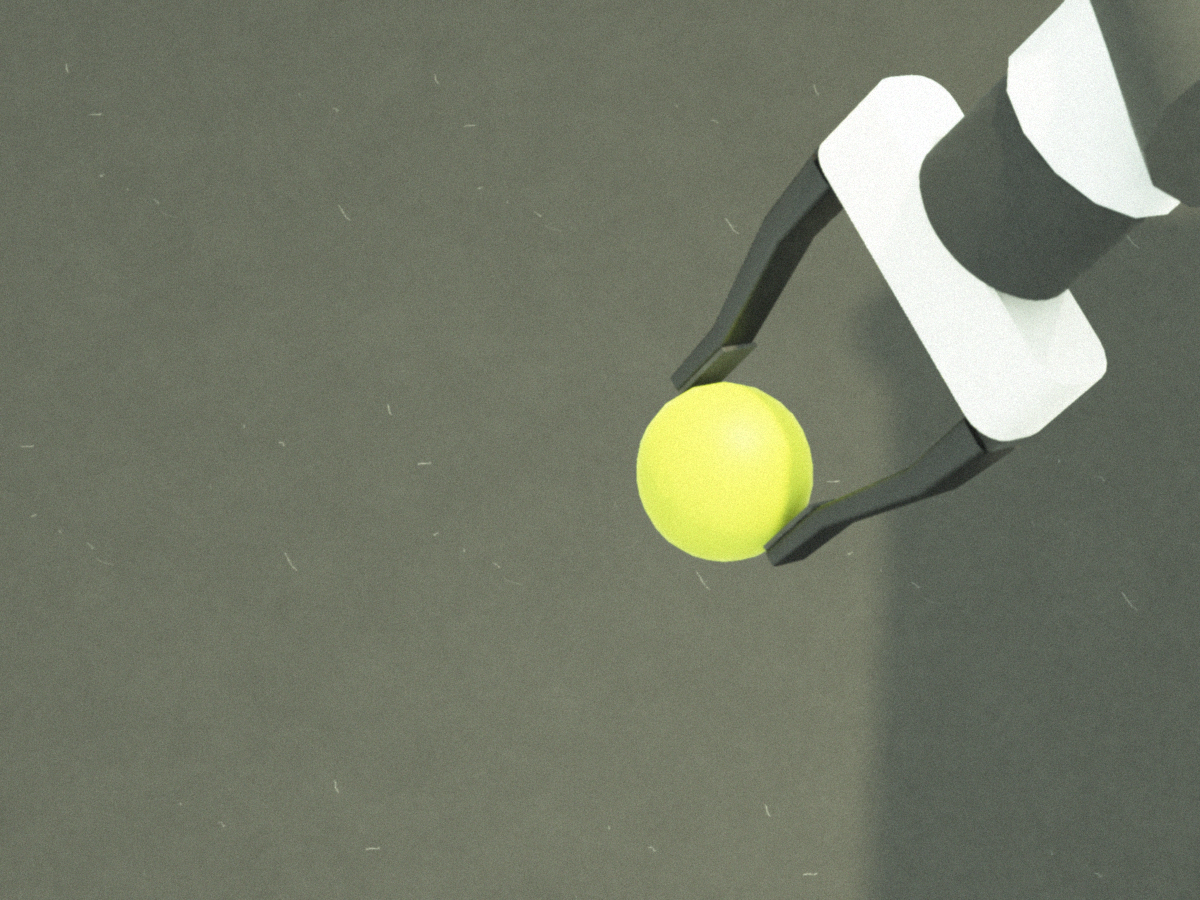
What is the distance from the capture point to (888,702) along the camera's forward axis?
2128 mm

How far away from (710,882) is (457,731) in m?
0.220

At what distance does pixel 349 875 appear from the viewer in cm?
209.7

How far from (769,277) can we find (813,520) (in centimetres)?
8.6

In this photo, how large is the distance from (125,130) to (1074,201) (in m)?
1.633

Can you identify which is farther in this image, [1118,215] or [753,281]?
[753,281]

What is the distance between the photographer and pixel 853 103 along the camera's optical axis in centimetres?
238.1

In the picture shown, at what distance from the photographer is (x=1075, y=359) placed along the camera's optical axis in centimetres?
93.3

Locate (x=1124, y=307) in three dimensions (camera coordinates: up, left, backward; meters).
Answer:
(0.111, -0.408, -2.271)

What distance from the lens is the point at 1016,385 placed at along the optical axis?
3.048 ft

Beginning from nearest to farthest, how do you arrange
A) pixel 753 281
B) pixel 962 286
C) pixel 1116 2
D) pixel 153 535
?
pixel 1116 2 < pixel 962 286 < pixel 753 281 < pixel 153 535

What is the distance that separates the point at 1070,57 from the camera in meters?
0.874

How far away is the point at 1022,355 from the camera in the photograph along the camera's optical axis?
3.033ft

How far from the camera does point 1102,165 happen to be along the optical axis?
34.63 inches

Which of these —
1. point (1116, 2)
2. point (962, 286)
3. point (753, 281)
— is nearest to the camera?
point (1116, 2)

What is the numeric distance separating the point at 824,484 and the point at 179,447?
1.649ft

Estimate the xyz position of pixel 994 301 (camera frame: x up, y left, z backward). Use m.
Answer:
(0.047, -0.126, -0.929)

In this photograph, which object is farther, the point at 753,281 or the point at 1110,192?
the point at 753,281

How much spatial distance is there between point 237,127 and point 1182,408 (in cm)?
80.4

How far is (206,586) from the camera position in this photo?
2.216m

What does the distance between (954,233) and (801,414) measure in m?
1.328

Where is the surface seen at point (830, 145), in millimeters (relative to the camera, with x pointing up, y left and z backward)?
(102, -77, -974)
